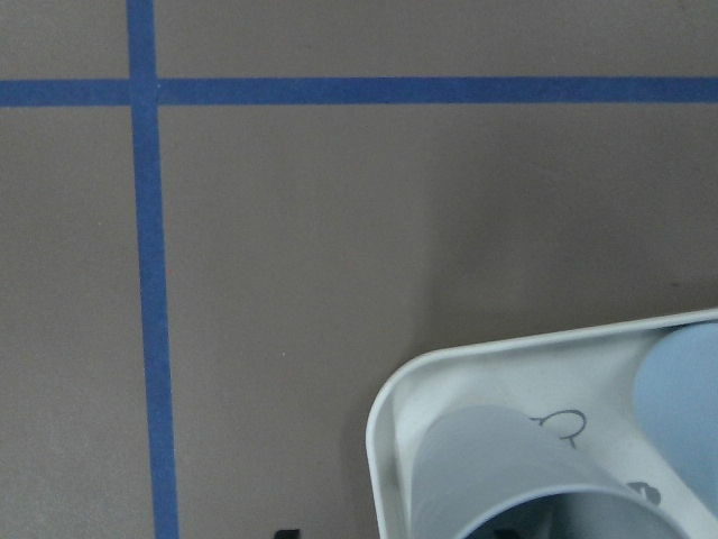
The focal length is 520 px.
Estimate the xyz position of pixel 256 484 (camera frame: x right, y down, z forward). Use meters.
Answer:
(-0.042, 0.086, 0.212)

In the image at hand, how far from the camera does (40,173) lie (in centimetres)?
19.7

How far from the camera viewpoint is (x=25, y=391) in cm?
20.6

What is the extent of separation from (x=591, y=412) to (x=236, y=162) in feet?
0.565

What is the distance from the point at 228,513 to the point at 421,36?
0.667 ft

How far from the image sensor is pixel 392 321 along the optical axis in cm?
20.7

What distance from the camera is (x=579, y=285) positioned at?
0.681 ft

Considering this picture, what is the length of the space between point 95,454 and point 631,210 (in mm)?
234

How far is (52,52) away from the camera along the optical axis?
0.192m

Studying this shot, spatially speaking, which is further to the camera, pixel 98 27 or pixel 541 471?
pixel 98 27

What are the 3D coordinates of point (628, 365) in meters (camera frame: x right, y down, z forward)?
(0.107, 0.037, 0.208)

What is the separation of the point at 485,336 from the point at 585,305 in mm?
42

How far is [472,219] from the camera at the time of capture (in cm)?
20.3

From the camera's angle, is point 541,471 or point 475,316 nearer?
point 541,471

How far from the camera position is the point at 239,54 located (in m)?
0.194

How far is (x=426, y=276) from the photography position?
0.674 feet

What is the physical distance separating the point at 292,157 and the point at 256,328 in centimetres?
6.8

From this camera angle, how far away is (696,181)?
204 mm

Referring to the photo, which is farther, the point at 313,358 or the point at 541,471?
the point at 313,358

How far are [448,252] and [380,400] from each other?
6.3cm

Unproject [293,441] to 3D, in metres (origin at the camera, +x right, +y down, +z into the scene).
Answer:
(-0.027, 0.068, 0.211)
